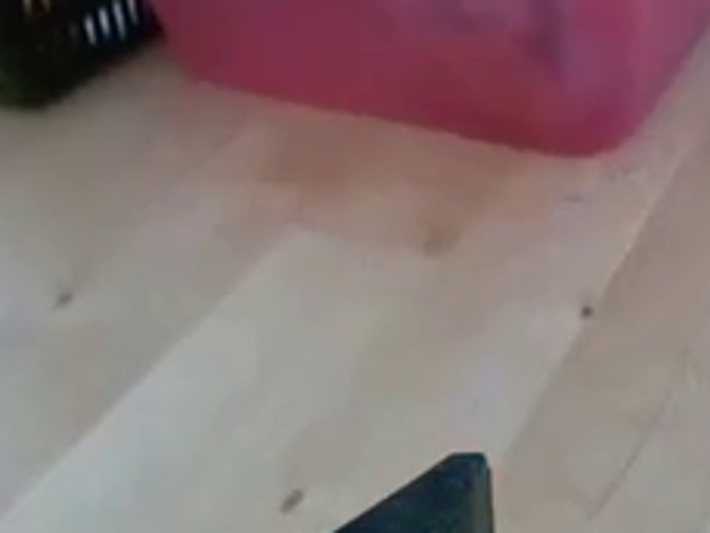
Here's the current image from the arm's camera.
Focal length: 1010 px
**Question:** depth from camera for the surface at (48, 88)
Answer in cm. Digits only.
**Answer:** 38.3

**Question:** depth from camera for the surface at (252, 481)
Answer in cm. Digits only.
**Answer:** 22.9

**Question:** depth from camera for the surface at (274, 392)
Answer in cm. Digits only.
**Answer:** 25.0

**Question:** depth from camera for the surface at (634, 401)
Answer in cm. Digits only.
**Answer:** 22.3

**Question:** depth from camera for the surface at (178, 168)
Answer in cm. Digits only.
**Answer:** 33.8

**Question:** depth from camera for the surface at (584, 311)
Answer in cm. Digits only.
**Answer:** 25.1

